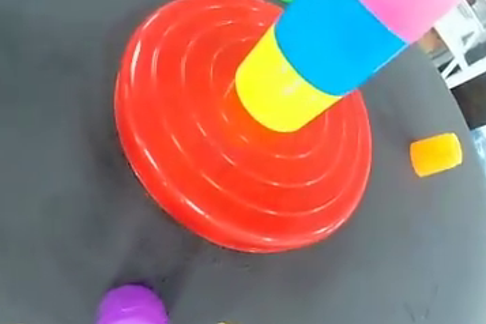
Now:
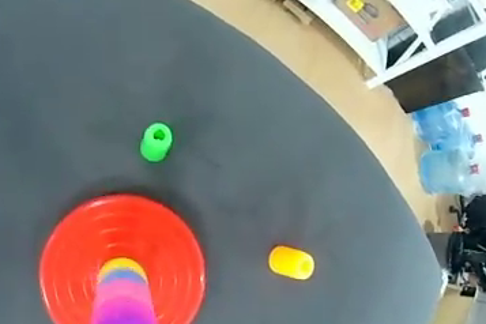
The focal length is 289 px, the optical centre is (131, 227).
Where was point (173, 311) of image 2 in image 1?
[346, 163]
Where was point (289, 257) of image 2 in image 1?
[437, 140]
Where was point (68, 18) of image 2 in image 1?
out of view
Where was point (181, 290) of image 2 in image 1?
[352, 133]
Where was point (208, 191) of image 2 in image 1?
hidden
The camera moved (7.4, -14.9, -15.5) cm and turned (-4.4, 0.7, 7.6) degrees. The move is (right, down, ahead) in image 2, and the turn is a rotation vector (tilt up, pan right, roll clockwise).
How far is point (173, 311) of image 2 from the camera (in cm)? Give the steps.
In image 1: (346, 163)
Lens distortion: too large to triangulate
Depth ≈ 28.3 cm
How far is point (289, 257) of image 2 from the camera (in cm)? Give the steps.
In image 1: (437, 140)
Lens distortion: too large to triangulate
Depth ≈ 27.6 cm
